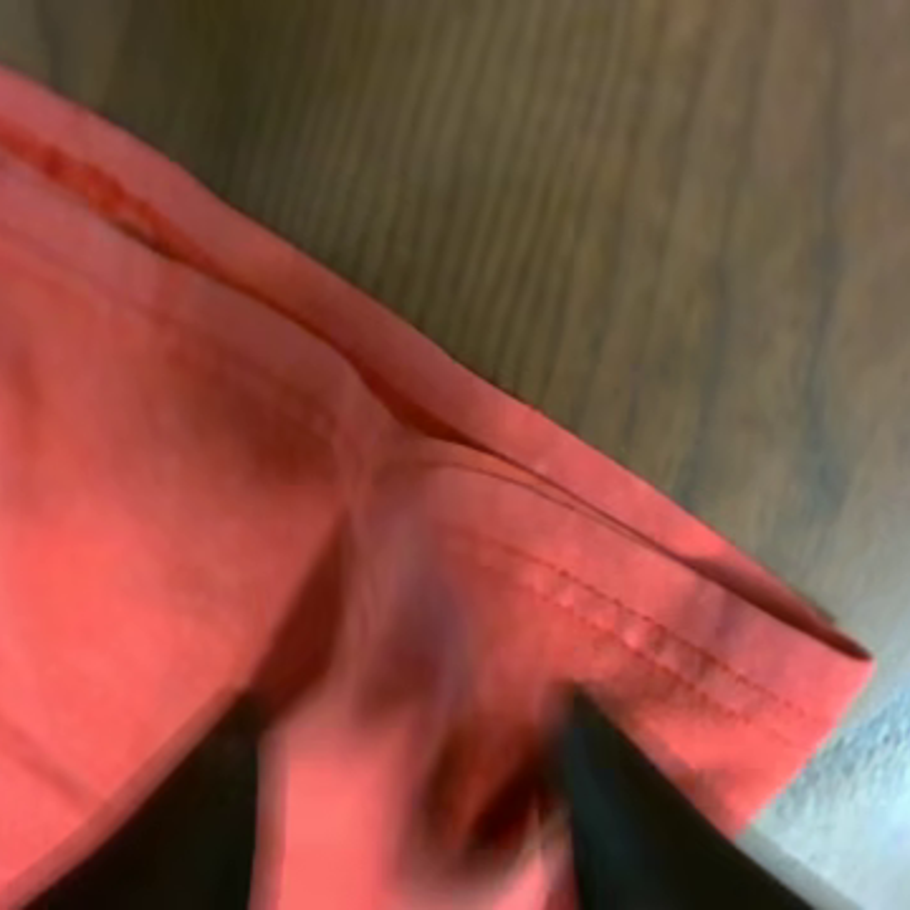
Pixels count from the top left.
fingertip-to-red cloth @ (44, 408) distance:
5.6 in
